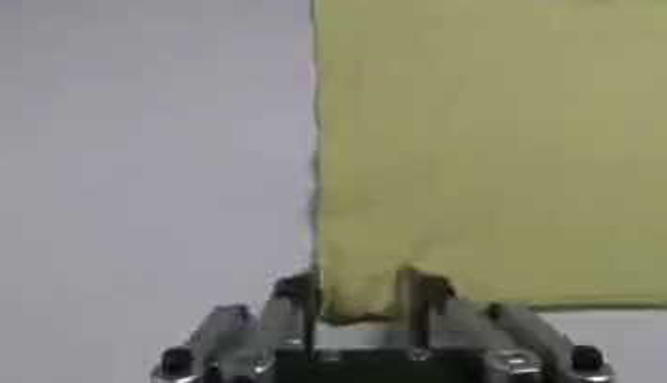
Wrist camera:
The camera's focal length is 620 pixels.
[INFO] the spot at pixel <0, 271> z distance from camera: 22.2 centimetres.
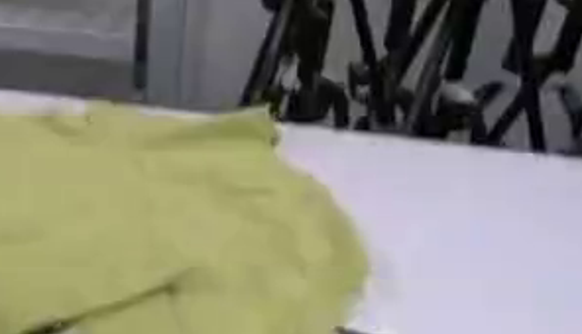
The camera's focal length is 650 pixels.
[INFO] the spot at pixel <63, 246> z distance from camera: 32.9 centimetres.
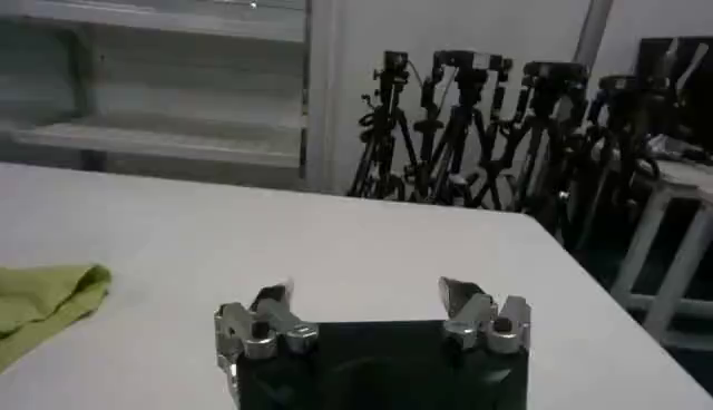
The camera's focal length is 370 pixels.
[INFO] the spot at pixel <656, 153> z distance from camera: 140.2 centimetres.
